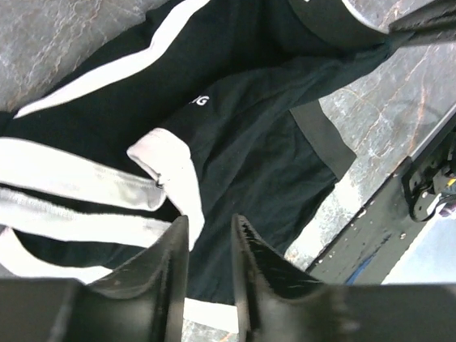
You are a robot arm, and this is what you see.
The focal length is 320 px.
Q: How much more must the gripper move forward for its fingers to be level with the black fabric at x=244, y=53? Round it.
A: Estimated 11 cm.
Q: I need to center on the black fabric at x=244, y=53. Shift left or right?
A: My answer: right.
